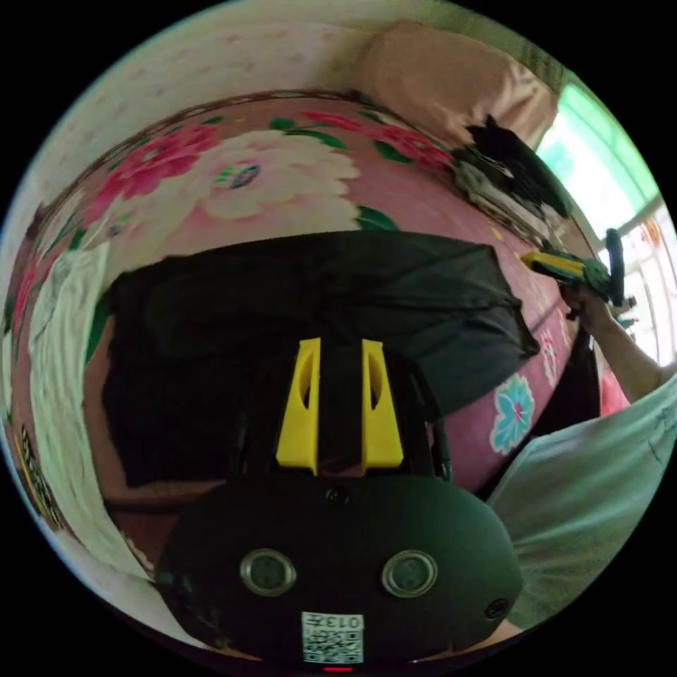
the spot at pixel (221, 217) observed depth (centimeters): 25.3
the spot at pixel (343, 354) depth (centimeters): 22.5
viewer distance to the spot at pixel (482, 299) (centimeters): 30.8
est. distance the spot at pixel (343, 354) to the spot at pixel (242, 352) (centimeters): 11.2
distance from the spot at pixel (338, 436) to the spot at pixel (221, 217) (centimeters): 36.8
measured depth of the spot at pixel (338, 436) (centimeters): 20.2
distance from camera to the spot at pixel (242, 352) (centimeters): 19.7
